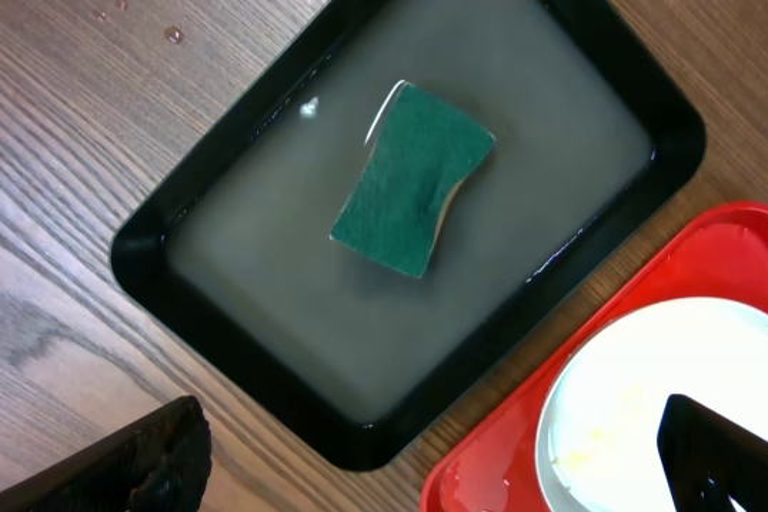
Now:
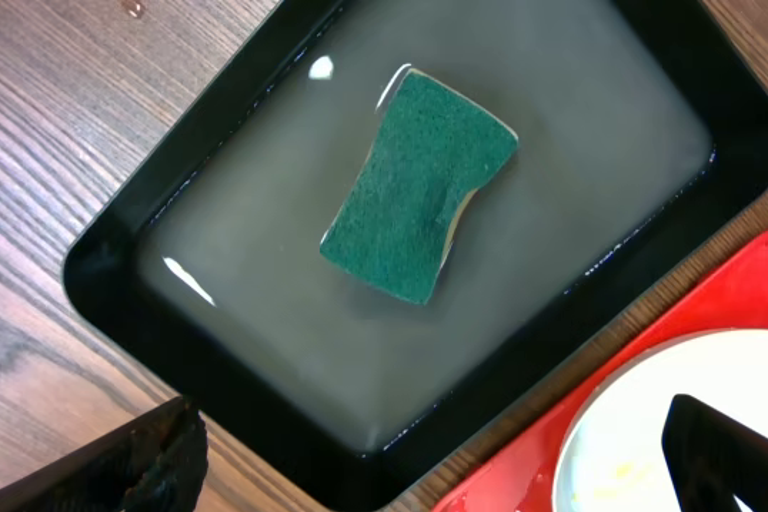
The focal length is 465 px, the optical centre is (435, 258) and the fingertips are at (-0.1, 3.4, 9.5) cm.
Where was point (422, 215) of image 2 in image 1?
[417, 202]
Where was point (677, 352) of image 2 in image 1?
[634, 320]
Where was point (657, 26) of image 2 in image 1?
[601, 50]
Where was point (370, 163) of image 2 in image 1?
[373, 158]
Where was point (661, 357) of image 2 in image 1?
[621, 324]
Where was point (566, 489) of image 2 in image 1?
[547, 456]
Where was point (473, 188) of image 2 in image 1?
[459, 180]
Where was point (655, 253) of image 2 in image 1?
[609, 233]
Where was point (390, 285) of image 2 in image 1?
[391, 261]
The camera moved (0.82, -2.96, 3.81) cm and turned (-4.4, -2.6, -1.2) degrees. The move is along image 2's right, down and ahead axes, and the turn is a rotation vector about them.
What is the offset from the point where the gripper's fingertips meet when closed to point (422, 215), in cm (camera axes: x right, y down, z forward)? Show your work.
Match in image 1: (417, 202)
Lens distortion: small
Corrected for the turn = (417, 202) rotated by (4.4, 2.6, 1.2) degrees = (440, 165)
Shift in y = 165 - 215 = -50 px
Pixels from centre = 165 - 258 = -93 px
Depth = (focal length · move down - pixels from centre · move ahead) / shift = (465 · (-2.96) - (-93) · 3.81) / (-50) = (-1376.4 - (-354.33)) / (-50) = -1022.07 / (-50) = 20.4 cm
Right of the camera = (x - centre x) · depth / focal length = (422 - 435) · 20.4 / 465 = -0.6 cm
Down from the camera = (y - centre y) · depth / focal length = (215 - 258) · 20.4 / 465 = -1.9 cm
Offset = (right, down, depth) - fingertips = (-0.6, -1.9, 20.4) - (-0.1, 3.4, 9.5) = (-0.5, -5.3, 10.9) cm
If I closed now, would that point be between the fingertips? no
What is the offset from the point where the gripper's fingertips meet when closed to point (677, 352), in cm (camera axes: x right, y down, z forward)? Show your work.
Match in image 1: (634, 320)
Lens distortion: small
Corrected for the turn = (634, 320) rotated by (4.4, 2.6, 1.2) degrees = (657, 289)
Shift in y = 289 - 352 = -63 px
Pixels from centre = 289 - 258 = 31 px
Depth = (focal length · move down - pixels from centre · move ahead) / shift = (465 · (-2.96) - 31 · 3.81) / (-63) = (-1376.4 - 118.11) / (-63) = -1494.51 / (-63) = 23.7 cm
Right of the camera = (x - centre x) · depth / focal length = (677 - 435) · 23.7 / 465 = 12.3 cm
Down from the camera = (y - centre y) · depth / focal length = (352 - 258) · 23.7 / 465 = 4.8 cm
Offset = (right, down, depth) - fingertips = (12.3, 4.8, 23.7) - (-0.1, 3.4, 9.5) = (12.4, 1.4, 14.2) cm
If I closed now, would that point be between the fingertips? no
